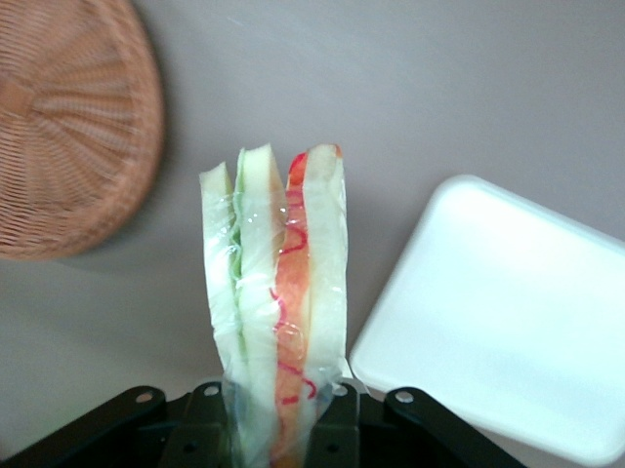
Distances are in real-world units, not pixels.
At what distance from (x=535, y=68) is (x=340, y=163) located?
314mm

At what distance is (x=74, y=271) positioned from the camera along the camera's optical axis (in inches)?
16.46

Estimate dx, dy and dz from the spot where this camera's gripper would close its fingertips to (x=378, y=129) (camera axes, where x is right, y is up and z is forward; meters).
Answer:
(0.074, 0.159, 0.204)

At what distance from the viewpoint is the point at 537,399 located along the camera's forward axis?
18.25 inches

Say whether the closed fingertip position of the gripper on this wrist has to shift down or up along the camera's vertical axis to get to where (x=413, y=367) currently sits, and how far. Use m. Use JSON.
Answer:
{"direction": "down", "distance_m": 0.100}

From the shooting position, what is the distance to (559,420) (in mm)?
474

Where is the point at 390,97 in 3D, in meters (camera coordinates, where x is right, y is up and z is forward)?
(0.071, 0.135, 0.358)

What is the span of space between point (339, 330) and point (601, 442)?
1.839 feet

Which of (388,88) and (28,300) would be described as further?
(28,300)

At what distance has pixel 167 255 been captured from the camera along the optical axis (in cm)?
41.1

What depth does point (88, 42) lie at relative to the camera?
333 millimetres

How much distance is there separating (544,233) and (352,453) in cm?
39.4

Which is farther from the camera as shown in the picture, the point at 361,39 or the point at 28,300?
the point at 28,300

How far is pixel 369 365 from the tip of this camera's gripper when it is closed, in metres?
0.311

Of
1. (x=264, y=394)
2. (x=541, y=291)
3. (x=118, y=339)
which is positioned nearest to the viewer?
(x=264, y=394)

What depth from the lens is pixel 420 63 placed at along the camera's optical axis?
1.142ft

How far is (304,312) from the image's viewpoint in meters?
0.119

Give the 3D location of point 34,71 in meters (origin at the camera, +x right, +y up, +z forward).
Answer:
(-0.253, 0.151, 0.340)

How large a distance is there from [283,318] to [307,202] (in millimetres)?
39

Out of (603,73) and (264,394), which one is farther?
(603,73)

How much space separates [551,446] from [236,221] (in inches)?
22.10

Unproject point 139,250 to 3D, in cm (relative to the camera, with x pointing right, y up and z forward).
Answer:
(-19.1, -1.2, 40.9)

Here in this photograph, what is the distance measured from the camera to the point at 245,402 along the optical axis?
11.6cm

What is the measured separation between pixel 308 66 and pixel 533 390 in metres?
0.454

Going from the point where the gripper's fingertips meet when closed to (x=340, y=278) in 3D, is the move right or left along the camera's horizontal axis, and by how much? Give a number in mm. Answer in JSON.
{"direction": "right", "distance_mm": 20}

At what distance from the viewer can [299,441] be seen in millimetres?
109

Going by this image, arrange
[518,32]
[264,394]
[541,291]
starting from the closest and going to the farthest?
[264,394] < [518,32] < [541,291]
